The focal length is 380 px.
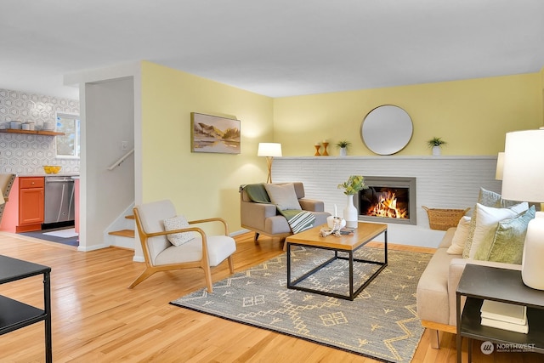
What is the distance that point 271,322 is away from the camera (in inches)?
106

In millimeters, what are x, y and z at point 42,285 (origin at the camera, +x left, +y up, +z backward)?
(2150, -969, -3531)

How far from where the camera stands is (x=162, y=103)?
458 cm

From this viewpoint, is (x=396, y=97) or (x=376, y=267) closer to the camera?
(x=376, y=267)

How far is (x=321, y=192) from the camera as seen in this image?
249 inches

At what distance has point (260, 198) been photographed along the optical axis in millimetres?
5391

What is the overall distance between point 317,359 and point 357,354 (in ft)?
0.81

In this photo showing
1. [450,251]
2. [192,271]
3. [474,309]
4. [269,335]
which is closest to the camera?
[474,309]

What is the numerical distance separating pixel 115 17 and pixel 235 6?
1.02 m

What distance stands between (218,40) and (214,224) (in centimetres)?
271

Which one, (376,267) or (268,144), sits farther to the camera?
(268,144)

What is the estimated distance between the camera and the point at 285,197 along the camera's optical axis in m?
5.46

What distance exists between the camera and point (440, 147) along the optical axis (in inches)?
216

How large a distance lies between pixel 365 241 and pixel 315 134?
330cm

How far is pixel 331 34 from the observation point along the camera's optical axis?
11.3 feet

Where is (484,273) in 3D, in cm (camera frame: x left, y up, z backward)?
(-113, -49, -200)

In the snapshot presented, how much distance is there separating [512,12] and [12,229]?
23.8 ft

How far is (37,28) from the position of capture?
10.8 ft

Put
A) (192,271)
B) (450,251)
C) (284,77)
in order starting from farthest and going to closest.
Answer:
(284,77) → (192,271) → (450,251)

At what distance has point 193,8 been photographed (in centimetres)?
288

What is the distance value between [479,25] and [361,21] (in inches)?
40.7

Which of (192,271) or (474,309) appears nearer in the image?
(474,309)

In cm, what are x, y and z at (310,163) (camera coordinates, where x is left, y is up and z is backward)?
(-66, 30, -641)
